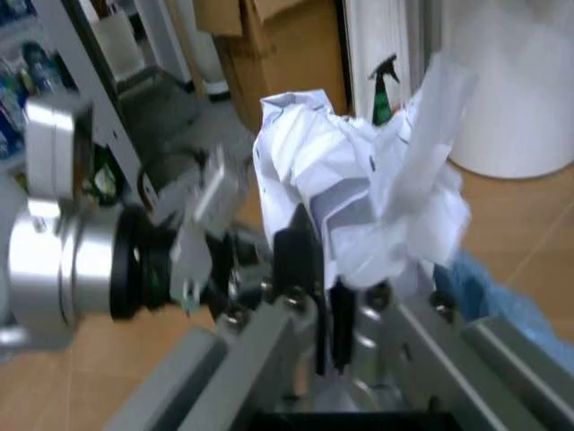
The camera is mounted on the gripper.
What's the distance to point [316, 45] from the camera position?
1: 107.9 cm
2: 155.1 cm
1: 107.9 cm
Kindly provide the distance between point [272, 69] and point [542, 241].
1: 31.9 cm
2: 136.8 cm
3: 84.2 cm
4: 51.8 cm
3: 84.2 cm
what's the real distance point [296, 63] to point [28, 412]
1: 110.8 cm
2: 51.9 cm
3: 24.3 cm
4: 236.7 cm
1: 110.8 cm
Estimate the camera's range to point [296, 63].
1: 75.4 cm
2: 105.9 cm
2: 105.9 cm
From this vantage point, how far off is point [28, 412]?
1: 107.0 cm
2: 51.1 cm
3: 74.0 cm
3: 74.0 cm
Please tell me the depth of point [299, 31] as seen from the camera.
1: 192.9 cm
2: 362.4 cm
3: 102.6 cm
3: 102.6 cm
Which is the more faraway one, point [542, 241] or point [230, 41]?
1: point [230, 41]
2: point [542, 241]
1: point [230, 41]
